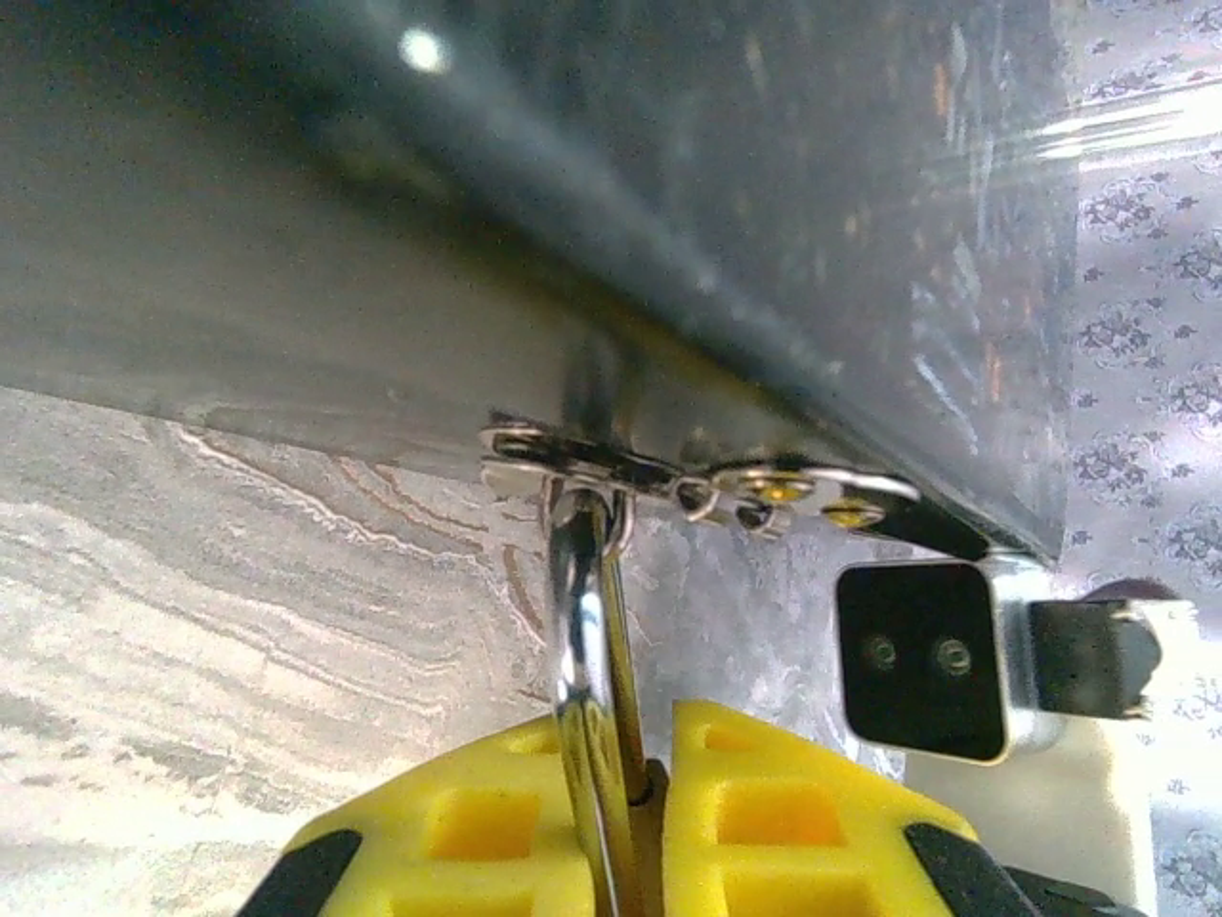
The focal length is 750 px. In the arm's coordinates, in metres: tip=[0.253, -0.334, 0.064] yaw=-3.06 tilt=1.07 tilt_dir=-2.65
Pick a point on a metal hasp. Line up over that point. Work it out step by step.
Metal hasp: at (613, 784)
Spot straight below the gripper: (365, 667)
Offset right in the image ~ -0.029 m (as if seen from straight overhead; perspective puts the point's pixel right of the landing spot)
Offset up in the image ~ 0.012 m (as if seen from straight overhead; perspective puts the point's pixel below the landing spot)
Image right, in the arm's axes = (cos(yaw), sin(yaw)) = (cos(-3.06), sin(-3.06)) = (-0.997, -0.082)
Image up, in the arm's axes = (-sin(yaw), cos(yaw)) = (0.082, -0.997)
Move = offset right * image right + offset up * image up = -0.029 * (-0.997, -0.082) + 0.012 * (0.082, -0.997) = (0.030, -0.010) m
Goal = tip + move = (0.253, -0.334) + (0.030, -0.010) = (0.283, -0.344) m
Length of the move = sqrt(0.030**2 + (-0.010)**2) = 0.032 m
Lined up already (within 0.02 m)? 0.032 >= 0.02, so no
